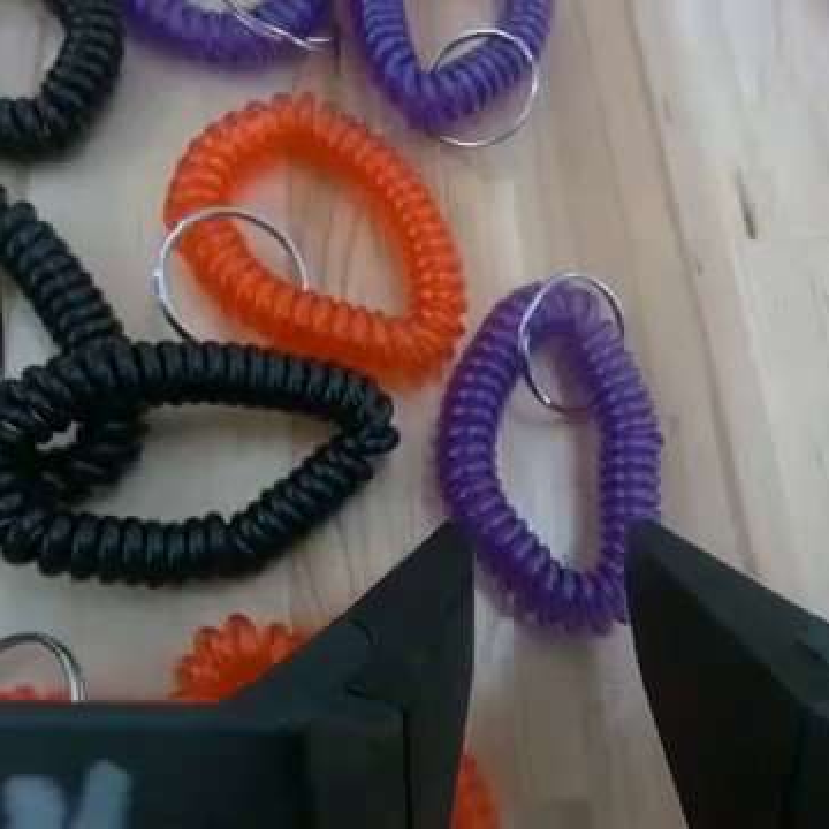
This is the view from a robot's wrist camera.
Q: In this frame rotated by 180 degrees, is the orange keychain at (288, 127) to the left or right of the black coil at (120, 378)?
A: left
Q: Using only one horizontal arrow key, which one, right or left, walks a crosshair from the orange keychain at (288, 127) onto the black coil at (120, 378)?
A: left
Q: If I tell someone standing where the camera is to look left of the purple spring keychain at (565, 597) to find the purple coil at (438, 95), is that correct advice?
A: yes
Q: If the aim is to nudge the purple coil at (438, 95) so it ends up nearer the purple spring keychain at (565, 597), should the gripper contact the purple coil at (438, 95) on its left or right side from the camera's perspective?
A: left
